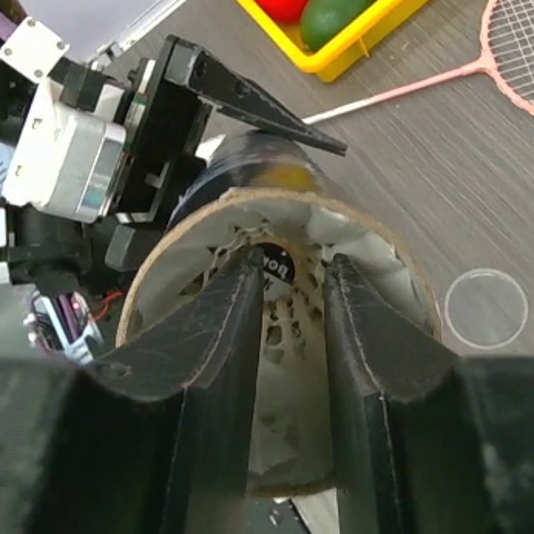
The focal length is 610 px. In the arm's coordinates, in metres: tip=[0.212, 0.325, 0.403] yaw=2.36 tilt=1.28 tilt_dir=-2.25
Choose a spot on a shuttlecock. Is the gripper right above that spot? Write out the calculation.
Shuttlecock: at (315, 236)
Going straight down, the gripper lands at: (451, 389)
Gap right in the image: about 0.006 m (measured in the arm's xy plane; from this camera angle, the point appears left of the landing spot)
Gap up in the image: about 0.006 m
Image right, in the arm's axes = (cos(yaw), sin(yaw)) = (cos(2.36), sin(2.36)) = (-0.710, 0.704)
Image up, in the arm's axes = (-sin(yaw), cos(yaw)) = (-0.704, -0.710)
Move = gap right * image right + gap up * image up = 0.006 * (-0.710, 0.704) + 0.006 * (-0.704, -0.710) = (-0.008, 0.000) m
Target = tip + move = (0.212, 0.325) + (-0.008, 0.000) = (0.204, 0.325) m
Distance to move = sqrt((-0.008)^2 + 0.000^2) = 0.008 m
Lined up (within 0.02 m)? 0.008 < 0.02, so yes
